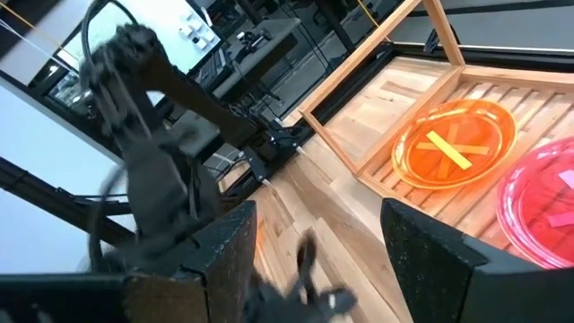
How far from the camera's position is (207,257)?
6.4 centimetres

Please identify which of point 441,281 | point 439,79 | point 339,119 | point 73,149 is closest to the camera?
point 441,281

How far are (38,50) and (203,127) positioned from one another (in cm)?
290.0

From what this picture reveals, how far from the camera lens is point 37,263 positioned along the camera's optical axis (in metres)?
2.24

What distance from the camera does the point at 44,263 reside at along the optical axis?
2.27 m

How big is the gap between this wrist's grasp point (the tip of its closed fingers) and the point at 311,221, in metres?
0.40

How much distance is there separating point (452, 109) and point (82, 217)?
0.71 metres

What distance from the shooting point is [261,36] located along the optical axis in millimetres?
952

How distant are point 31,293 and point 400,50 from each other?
717mm

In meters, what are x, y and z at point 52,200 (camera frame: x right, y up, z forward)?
(-0.460, -0.074, 0.550)

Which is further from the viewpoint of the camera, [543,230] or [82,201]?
[82,201]

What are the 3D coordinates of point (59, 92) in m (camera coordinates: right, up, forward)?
(-2.478, 0.733, 3.054)

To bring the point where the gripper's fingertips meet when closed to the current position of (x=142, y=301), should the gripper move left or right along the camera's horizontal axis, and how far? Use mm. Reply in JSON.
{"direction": "left", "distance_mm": 31}

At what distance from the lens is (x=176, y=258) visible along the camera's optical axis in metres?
0.06

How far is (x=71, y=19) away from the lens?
8.889 feet

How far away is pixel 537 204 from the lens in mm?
292

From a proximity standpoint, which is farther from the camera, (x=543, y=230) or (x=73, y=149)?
(x=73, y=149)

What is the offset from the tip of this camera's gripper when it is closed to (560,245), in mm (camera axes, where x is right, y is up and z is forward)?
(230, -57, 150)

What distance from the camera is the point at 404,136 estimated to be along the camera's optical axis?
453mm

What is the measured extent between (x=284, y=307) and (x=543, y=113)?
1.246ft

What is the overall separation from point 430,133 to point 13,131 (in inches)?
145.97

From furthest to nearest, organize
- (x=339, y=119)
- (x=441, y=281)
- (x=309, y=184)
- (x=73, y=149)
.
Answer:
1. (x=73, y=149)
2. (x=339, y=119)
3. (x=309, y=184)
4. (x=441, y=281)

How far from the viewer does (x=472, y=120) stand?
40.5 centimetres

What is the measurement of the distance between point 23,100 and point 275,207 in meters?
3.60

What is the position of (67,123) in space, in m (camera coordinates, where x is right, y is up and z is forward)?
(-2.457, 0.420, 3.138)

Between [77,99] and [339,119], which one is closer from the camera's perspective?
[339,119]

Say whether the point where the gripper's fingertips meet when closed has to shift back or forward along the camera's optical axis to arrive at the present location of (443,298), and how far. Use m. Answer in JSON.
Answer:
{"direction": "back", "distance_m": 0.041}
